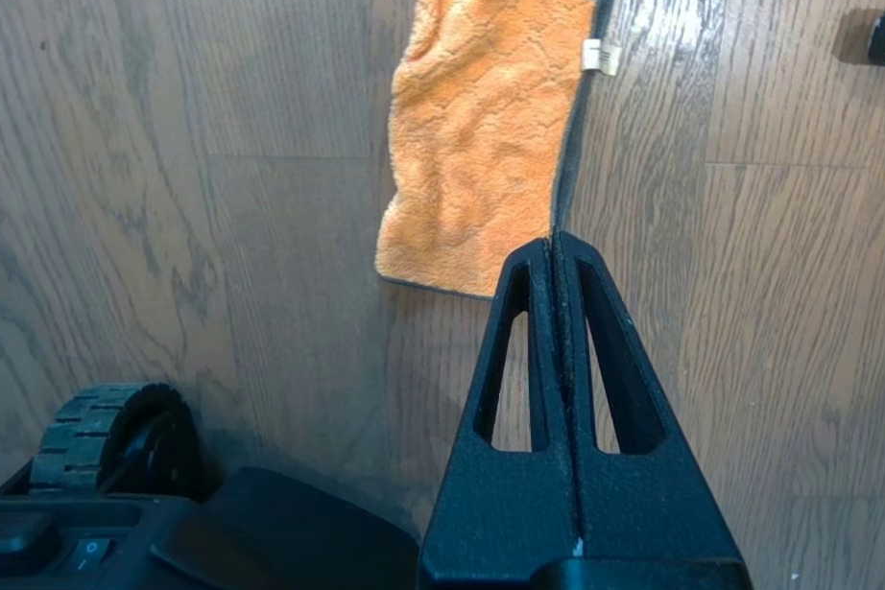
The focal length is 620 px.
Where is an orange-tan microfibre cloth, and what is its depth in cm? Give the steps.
Location: (488, 80)
Edge pixels: (390, 111), (579, 149)
Size in pixels = sqrt((579 - 390)**2 + (149 - 111)**2) = 193 px
Actual size ~ 14.1 cm
Distance from the camera = focal length * actual size / size in pixels = 620 * 14.1 / 193 = 45.3 cm
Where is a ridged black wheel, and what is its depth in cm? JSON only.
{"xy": [117, 447], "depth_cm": 47.0}
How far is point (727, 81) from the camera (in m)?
0.441
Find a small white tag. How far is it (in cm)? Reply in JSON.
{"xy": [599, 54], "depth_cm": 43.5}
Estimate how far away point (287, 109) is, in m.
0.461
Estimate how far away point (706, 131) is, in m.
0.455
